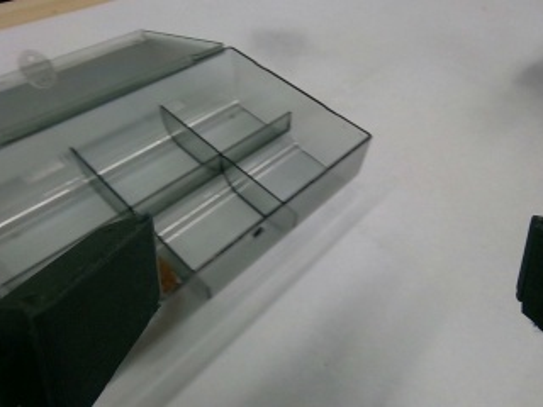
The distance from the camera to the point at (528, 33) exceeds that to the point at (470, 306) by 0.198 m.
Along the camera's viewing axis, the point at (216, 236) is 0.213 m out.
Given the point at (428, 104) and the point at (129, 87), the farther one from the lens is the point at (428, 104).
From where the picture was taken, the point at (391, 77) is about 0.324 m away.
